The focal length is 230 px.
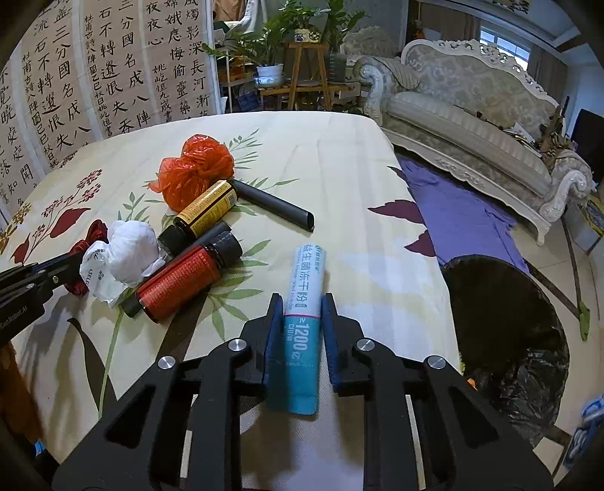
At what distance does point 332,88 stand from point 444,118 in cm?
72.1

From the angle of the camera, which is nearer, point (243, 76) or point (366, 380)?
point (366, 380)

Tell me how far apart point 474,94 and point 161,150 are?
7.056 ft

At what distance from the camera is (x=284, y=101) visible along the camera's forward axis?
1.316 m

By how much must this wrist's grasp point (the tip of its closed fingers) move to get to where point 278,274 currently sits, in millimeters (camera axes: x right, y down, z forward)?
(-16, -18, 13)

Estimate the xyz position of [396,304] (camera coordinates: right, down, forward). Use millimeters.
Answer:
(55, 35, 126)

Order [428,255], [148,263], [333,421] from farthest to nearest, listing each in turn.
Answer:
1. [428,255]
2. [148,263]
3. [333,421]

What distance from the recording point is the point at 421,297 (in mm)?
128

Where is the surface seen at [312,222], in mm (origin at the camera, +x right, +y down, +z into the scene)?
(7, -15, 167)

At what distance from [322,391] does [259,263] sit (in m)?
0.086

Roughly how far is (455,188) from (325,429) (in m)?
1.615

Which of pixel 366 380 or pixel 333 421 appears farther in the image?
pixel 333 421

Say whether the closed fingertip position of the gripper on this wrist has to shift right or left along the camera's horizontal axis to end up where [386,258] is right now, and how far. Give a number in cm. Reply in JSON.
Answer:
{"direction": "right", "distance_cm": 5.4}

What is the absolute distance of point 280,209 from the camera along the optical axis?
17.2 centimetres

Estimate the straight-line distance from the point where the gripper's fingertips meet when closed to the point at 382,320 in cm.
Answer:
4.5

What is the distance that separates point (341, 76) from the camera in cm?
114.5

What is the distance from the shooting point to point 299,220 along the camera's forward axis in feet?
0.541

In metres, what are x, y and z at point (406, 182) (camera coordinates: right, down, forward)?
(0.103, -0.061, 0.211)

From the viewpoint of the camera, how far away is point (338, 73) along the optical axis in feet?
3.692

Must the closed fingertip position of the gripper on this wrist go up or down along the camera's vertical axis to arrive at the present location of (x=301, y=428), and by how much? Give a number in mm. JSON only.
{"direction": "down", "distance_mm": 50}

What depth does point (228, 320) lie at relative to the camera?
0.122 metres

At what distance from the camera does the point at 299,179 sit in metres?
0.209

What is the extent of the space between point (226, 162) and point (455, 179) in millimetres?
1663

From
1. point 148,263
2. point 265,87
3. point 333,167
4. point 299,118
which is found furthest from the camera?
point 265,87

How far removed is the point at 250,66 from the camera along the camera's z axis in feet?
3.829

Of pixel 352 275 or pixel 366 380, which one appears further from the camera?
pixel 352 275

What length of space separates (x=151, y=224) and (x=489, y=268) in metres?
0.387
